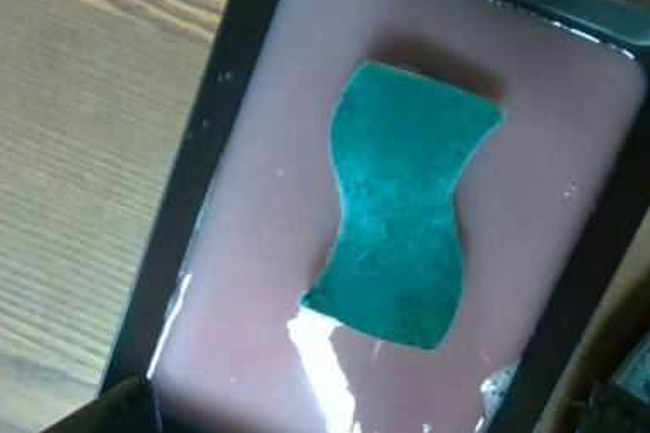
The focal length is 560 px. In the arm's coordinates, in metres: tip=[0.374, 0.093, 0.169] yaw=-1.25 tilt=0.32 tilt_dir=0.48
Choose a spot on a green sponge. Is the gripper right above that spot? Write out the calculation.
Green sponge: pixel (403, 205)
Where the gripper would land: (387, 245)
Gap right in the picture ≈ 0.007 m
Gap up in the picture ≈ 0.018 m
Picture right, in the arm's axes = (cos(yaw), sin(yaw)) = (cos(-1.25), sin(-1.25)) = (0.315, -0.949)
Picture up, in the arm's axes = (-sin(yaw), cos(yaw)) = (0.949, 0.315)
Move = gap right * picture right + gap up * picture up = 0.007 * (0.315, -0.949) + 0.018 * (0.949, 0.315) = (0.019, -0.001) m
Target = tip + move = (0.374, 0.093) + (0.019, -0.001) = (0.393, 0.092) m
Distance to move = sqrt(0.019^2 + (-0.001)^2) = 0.019 m
Lined up (within 0.02 m)? 0.019 < 0.02, so yes
